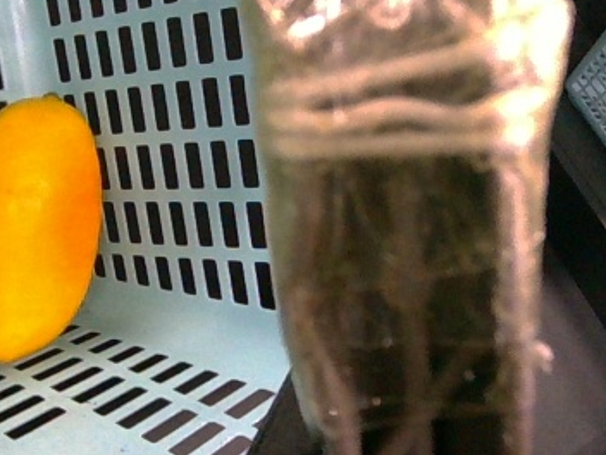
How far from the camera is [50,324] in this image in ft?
0.98

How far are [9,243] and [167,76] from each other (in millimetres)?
96

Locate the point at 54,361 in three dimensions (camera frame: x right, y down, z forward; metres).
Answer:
(-0.106, 0.056, 0.292)

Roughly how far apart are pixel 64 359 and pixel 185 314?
5.4 centimetres

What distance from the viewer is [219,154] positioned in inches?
10.91

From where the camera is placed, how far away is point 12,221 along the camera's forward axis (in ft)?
0.93

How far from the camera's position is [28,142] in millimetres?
289

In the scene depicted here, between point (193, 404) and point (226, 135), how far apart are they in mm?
104

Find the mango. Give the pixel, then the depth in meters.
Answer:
(30,224), 0.286 meters

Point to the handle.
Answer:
(386,40)

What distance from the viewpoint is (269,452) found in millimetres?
71

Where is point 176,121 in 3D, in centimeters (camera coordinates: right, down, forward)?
(-5.3, -4.4, 28.6)

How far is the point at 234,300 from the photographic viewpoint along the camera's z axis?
0.29 meters

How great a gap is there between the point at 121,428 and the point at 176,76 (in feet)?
0.45

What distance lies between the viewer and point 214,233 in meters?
0.29

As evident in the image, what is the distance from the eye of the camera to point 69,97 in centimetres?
31.5
